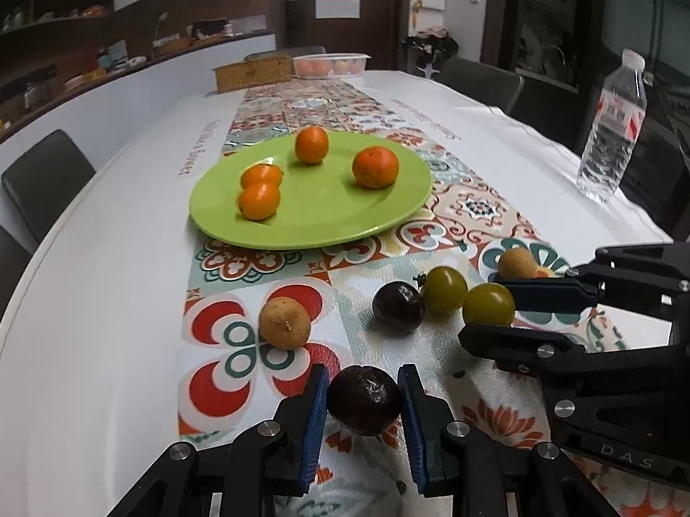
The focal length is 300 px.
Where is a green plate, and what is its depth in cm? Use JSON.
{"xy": [317, 233], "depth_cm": 19.5}
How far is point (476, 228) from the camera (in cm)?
23.5
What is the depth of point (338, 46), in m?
1.72
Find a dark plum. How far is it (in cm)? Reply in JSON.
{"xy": [364, 400], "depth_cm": 10.4}
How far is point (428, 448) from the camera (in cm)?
7.5
